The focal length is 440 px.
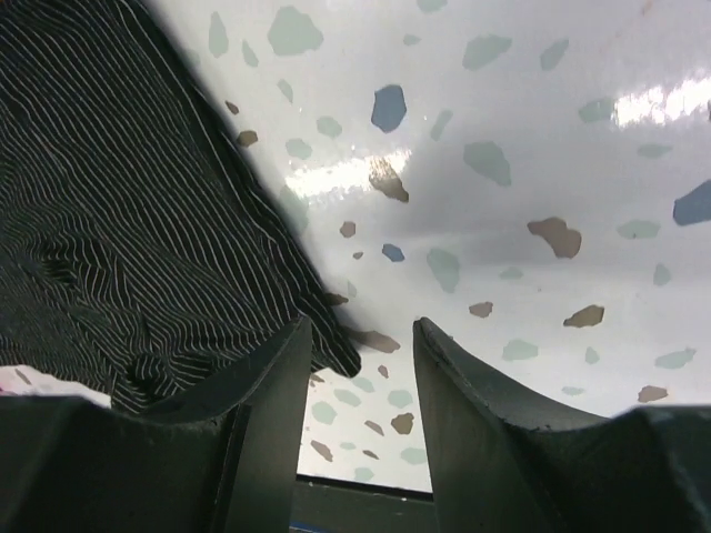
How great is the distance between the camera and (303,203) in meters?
0.180

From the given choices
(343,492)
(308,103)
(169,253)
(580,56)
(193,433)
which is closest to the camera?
(193,433)

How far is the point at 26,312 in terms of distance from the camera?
0.321m

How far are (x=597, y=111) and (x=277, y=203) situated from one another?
12.2 centimetres

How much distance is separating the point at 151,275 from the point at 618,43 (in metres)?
0.227

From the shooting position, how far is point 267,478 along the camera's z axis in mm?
85

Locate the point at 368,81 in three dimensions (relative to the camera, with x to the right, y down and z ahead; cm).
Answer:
(0.1, -6.3, 14.4)

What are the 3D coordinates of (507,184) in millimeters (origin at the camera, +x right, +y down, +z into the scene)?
(48, -30, 147)

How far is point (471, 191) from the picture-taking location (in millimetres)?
152

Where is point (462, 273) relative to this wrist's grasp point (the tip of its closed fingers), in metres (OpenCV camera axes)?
(0.040, -0.018, 0.023)

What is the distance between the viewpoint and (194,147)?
0.575 ft

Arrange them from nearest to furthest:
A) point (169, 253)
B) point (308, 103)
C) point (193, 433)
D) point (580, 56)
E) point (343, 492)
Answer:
1. point (193, 433)
2. point (580, 56)
3. point (308, 103)
4. point (169, 253)
5. point (343, 492)

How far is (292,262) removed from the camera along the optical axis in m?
0.190

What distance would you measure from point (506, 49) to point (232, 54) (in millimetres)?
94

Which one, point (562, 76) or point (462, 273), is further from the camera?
point (462, 273)

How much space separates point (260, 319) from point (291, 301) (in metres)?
0.030

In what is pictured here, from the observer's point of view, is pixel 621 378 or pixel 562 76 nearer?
pixel 562 76

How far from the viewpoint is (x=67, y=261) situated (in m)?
0.254

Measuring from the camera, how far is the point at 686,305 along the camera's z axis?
5.82 inches

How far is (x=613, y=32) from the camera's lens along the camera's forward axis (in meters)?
0.114

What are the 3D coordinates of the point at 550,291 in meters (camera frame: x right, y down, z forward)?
(0.070, 0.007, 0.163)

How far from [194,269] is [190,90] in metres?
0.089

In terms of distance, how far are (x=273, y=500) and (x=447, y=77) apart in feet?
0.411

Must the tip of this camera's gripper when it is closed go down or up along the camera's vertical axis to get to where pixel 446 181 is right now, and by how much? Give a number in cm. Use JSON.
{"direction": "up", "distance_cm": 5.0}

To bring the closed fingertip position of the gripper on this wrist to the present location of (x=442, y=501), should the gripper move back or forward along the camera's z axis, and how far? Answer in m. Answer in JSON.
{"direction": "back", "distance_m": 0.052}

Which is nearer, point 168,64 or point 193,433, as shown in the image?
point 193,433

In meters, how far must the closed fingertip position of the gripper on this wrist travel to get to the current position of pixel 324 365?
0.080
